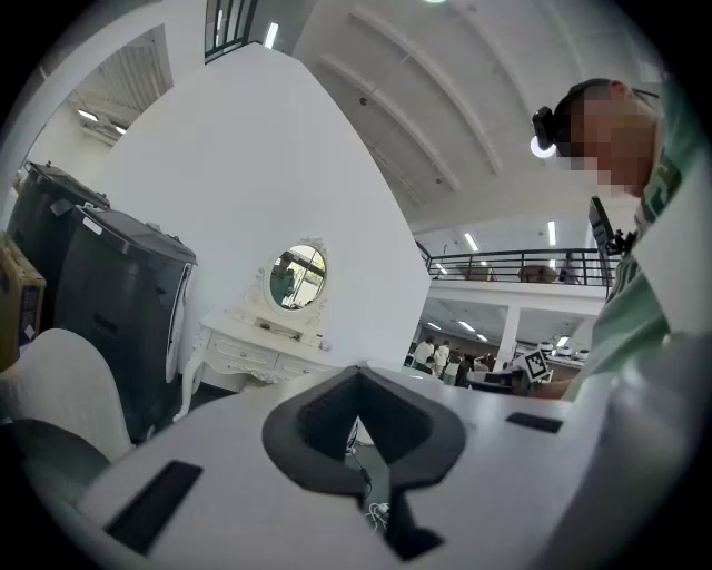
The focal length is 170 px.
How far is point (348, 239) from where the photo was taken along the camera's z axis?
162.8 cm

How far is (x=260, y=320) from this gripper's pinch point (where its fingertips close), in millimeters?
1277

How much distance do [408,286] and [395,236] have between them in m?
0.672

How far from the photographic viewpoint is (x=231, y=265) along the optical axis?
43.04 inches

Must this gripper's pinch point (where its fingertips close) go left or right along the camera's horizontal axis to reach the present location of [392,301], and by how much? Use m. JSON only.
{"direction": "right", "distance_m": 0.387}

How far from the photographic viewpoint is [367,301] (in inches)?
69.97

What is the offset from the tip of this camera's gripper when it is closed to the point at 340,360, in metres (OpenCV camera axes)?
(-0.195, 0.726, 1.515)

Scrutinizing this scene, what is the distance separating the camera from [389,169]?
5.041 meters

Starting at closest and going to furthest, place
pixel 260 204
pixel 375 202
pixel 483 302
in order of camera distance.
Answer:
pixel 260 204
pixel 375 202
pixel 483 302

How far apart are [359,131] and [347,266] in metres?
5.717

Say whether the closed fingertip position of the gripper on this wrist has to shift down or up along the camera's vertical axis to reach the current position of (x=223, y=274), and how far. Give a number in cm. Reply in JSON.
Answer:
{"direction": "up", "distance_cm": 12.4}

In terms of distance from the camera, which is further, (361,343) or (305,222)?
(361,343)

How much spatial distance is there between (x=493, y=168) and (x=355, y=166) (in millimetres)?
5055

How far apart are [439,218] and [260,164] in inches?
221.73

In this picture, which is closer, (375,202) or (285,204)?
(285,204)

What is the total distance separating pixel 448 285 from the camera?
4111 mm

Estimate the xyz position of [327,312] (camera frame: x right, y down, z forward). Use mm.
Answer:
(-292, 263, 1525)

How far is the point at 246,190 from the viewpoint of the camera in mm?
1110

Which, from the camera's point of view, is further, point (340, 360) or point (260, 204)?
point (340, 360)

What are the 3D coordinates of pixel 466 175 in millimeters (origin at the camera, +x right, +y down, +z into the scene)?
(3464, -3510, 4330)

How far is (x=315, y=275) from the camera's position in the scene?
1.481m

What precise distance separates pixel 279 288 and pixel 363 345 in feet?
3.449

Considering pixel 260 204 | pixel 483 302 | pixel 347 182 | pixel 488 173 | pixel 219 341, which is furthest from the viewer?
pixel 488 173

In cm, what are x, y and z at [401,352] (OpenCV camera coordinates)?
(56.4, 92.6, 214.5)

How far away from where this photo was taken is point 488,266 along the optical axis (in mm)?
3643

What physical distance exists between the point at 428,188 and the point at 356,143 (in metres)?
4.731

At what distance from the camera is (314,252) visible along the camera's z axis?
146.1 cm
